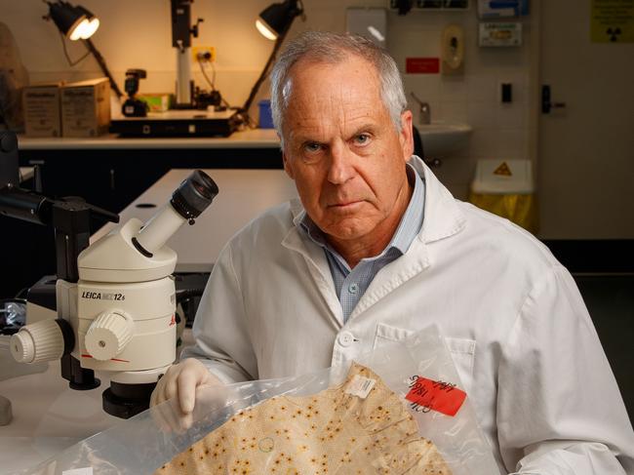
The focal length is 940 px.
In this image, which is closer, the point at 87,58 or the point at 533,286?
the point at 533,286

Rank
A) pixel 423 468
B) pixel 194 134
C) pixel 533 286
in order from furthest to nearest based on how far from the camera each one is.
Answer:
pixel 194 134, pixel 533 286, pixel 423 468

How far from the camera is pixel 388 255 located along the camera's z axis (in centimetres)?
158

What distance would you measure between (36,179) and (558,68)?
14.9ft

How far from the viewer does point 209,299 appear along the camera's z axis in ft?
5.75

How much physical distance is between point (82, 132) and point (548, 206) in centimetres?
287

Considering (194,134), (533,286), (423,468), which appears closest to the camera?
(423,468)

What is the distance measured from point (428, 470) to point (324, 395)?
20 cm

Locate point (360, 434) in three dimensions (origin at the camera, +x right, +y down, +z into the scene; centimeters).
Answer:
(6, 27, 126)

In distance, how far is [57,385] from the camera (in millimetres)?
1840

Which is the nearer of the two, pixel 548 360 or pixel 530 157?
pixel 548 360

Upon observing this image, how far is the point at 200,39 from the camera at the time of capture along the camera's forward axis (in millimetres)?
5707

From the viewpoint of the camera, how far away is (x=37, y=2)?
566cm

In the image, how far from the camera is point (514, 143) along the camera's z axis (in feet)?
18.7

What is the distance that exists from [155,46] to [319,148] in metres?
4.46

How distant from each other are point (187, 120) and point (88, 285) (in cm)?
381

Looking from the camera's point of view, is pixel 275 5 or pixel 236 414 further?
pixel 275 5

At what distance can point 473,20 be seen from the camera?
18.4 feet

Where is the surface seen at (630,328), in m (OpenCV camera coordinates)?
(1.54, 0.45, 4.62)

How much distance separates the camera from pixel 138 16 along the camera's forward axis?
5695mm

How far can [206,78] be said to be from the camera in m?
5.73

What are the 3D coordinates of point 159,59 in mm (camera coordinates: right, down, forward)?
(-966, -1094, 5746)

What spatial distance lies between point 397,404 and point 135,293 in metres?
0.41
